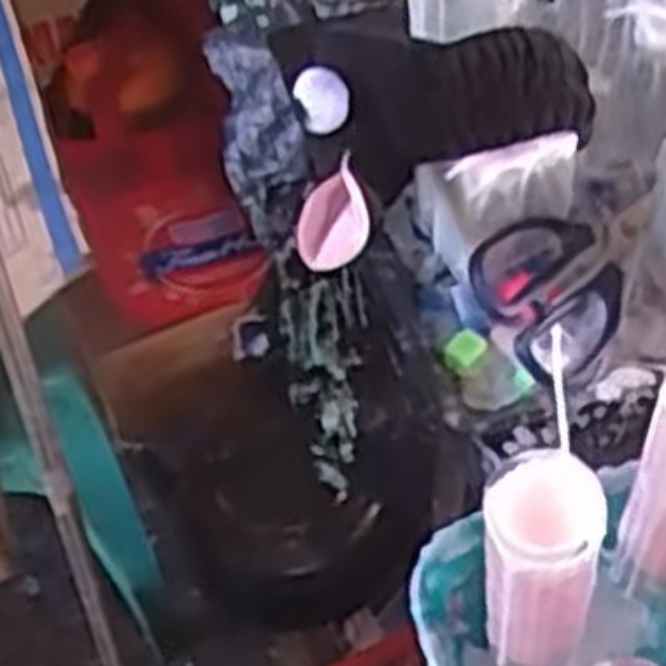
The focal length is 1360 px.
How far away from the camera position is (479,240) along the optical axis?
0.67 metres

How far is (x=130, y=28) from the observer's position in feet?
4.11

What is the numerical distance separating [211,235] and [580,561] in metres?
0.89

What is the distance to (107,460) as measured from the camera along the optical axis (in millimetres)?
1182

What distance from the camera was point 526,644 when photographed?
542 mm

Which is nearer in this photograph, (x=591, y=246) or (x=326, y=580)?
(x=591, y=246)

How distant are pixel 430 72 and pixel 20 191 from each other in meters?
0.33

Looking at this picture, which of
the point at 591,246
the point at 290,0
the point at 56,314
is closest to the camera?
the point at 591,246

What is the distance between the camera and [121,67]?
4.119ft

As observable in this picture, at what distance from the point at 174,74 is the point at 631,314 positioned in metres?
0.66

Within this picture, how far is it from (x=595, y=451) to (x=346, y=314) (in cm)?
31.3

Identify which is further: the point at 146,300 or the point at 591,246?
the point at 146,300

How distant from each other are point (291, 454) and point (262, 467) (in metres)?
0.03

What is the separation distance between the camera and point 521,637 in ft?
1.75

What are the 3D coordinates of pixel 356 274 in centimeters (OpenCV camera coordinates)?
(1.6, -4.0, 92.7)

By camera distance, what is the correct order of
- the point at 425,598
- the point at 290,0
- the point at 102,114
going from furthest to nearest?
1. the point at 102,114
2. the point at 290,0
3. the point at 425,598

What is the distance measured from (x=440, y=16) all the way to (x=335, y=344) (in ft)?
1.04

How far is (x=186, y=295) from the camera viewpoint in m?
1.38

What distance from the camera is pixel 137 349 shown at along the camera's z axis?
1430mm

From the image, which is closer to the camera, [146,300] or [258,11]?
[258,11]

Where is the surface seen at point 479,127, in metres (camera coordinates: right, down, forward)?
(0.073, -0.102, 0.670)

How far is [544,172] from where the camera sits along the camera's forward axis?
0.66 m

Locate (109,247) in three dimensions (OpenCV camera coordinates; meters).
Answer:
(-0.215, -0.082, 1.326)
